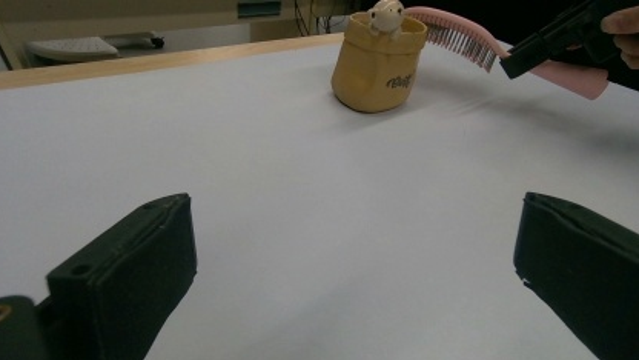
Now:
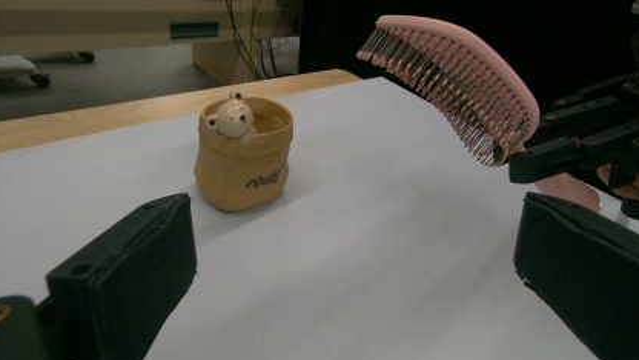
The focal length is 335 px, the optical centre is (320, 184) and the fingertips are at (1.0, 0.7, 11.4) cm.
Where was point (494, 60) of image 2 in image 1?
out of view
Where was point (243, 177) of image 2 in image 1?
[386, 75]
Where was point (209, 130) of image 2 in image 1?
[362, 28]
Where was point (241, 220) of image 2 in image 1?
[376, 119]
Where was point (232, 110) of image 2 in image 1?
[390, 4]
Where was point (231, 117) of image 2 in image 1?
[390, 9]
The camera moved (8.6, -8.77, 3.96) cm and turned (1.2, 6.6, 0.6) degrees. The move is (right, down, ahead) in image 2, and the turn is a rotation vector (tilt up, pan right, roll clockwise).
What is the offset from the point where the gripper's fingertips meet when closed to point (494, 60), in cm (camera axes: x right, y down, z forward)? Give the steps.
In image 1: out of view, so can't triangulate
Depth ≈ 16.9 cm
Right of the camera = (x − centre x) × depth / focal length = (494 − 320) × 16.9 / 335 = 8.8 cm
Down from the camera = (y − centre y) × depth / focal length = (60 − 184) × 16.9 / 335 = -6.3 cm
Offset = (right, down, depth) − fingertips = (8.8, -6.3, 16.9) − (1.0, 0.7, 11.4) = (7.8, -7.0, 5.5) cm
Between the fingers? no
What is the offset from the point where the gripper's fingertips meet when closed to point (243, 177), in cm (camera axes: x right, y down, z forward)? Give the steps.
In image 1: (386, 75)
Lens distortion: small
With the camera's turn undone = (386, 75) rotated by (-1.2, -6.6, -0.6) degrees = (345, 84)
Disparity in x = 345 − 243 = 102 px
Pixels from centre = 345 − 320 = 25 px
Depth = (focal length × move right − pixels from centre × move ahead) / disparity = (335 × 8.6 − 25 × 3.96) / 102 = (2881 − 99) / 102 = 2782 / 102 = 27.3 cm
Right of the camera = (x − centre x) × depth / focal length = (243 − 320) × 27.3 / 335 = -6.3 cm
Down from the camera = (y − centre y) × depth / focal length = (177 − 184) × 27.3 / 335 = -0.6 cm
Offset = (right, down, depth) − fingertips = (-6.3, -0.6, 27.3) − (1.0, 0.7, 11.4) = (-7.3, -1.3, 15.9) cm
Between the fingers? no
